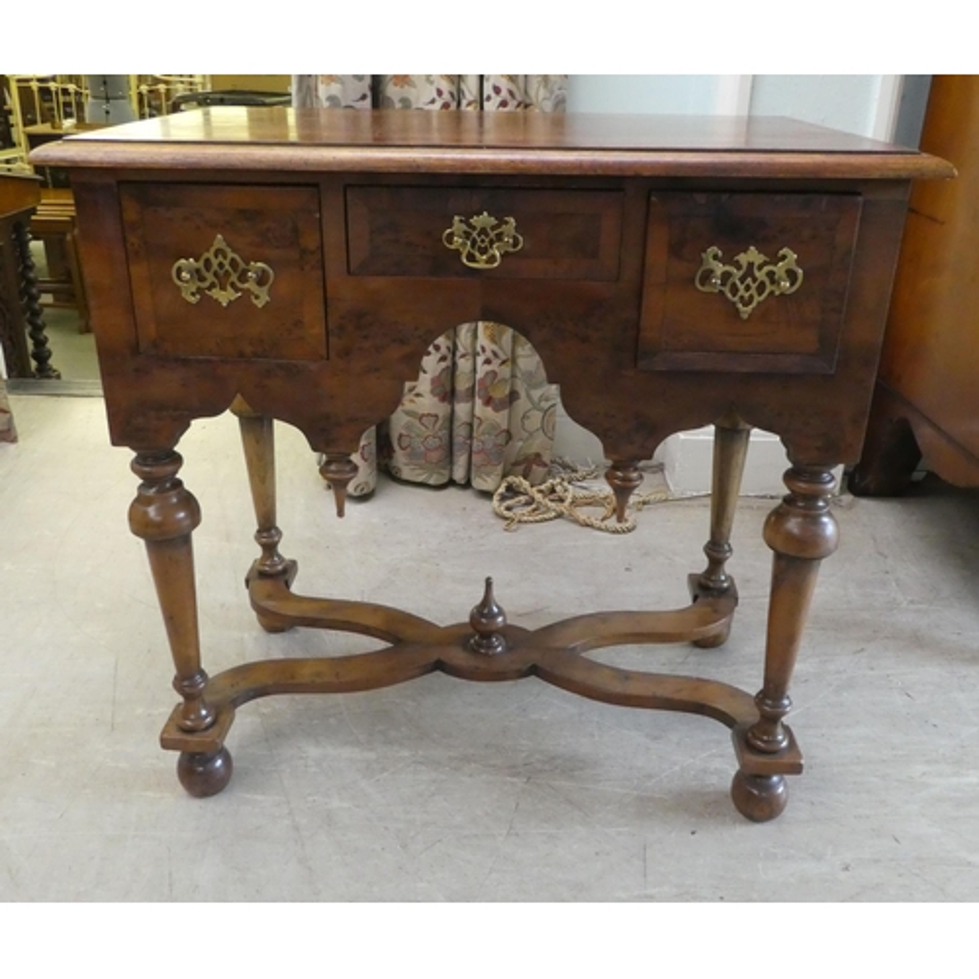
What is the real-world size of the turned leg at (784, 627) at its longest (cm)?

35.4 cm.

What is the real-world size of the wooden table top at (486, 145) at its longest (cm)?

83.3 cm.

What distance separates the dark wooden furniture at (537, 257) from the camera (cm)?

138.5 cm.

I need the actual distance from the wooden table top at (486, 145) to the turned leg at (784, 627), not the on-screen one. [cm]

55.7 cm.

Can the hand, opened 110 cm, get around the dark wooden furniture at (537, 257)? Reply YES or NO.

YES.

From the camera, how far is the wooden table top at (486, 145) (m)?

1.361 m.

